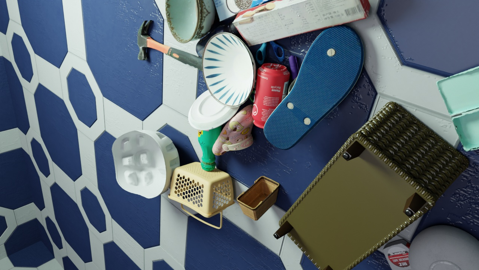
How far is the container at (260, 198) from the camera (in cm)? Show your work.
Opposite edges: (243, 213), (276, 181)
True size ~ 12.1 cm
Size in pixels = sqrt((276 - 243)**2 + (213 - 181)**2) = 46 px
Focal length ~ 340 px
Distance from the camera = focal length * true size / size in pixels = 340 * 12.1 / 46 = 89.4 cm
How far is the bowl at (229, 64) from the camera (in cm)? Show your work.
Opposite edges: (227, 32), (227, 106)
True size ~ 18.0 cm
Size in pixels = 106 - 32 = 74 px
Distance from the camera = focal length * true size / size in pixels = 340 * 18.0 / 74 = 82.7 cm
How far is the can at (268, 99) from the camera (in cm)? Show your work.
Opposite edges: (271, 63), (263, 128)
True size ~ 15.4 cm
Size in pixels = sqrt((271 - 263)**2 + (128 - 63)**2) = 65 px
Distance from the camera = focal length * true size / size in pixels = 340 * 15.4 / 65 = 80.6 cm
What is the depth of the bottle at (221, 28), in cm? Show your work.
Opposite edges: (195, 48), (235, 26)
True size ~ 11.3 cm
Size in pixels = sqrt((235 - 195)**2 + (48 - 26)**2) = 46 px
Distance from the camera = focal length * true size / size in pixels = 340 * 11.3 / 46 = 83.5 cm
